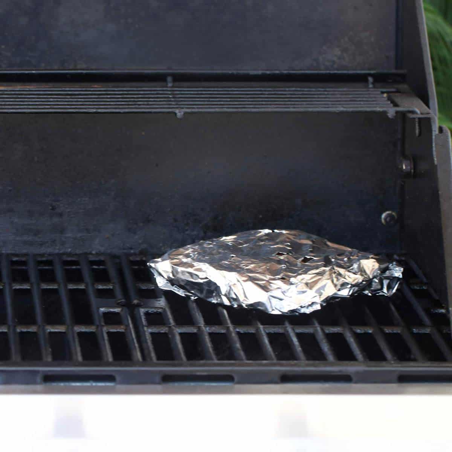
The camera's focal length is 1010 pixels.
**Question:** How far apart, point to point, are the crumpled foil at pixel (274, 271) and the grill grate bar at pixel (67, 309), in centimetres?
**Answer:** The segment joining the crumpled foil at pixel (274, 271) and the grill grate bar at pixel (67, 309) has a length of 21.9 centimetres.

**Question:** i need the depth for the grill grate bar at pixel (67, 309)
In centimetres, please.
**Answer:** Measured from the camera, the grill grate bar at pixel (67, 309) is 101.5 centimetres away.

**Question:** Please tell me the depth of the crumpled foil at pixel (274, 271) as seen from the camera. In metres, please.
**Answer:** Relative to the camera, the crumpled foil at pixel (274, 271) sits at a depth of 1.056 metres.

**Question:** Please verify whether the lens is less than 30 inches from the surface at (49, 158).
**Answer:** No

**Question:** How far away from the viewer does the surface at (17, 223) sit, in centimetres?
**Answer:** The surface at (17, 223) sits 117.4 centimetres from the camera.

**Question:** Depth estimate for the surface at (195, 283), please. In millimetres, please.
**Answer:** The surface at (195, 283) has a depth from the camera of 1048 millimetres.

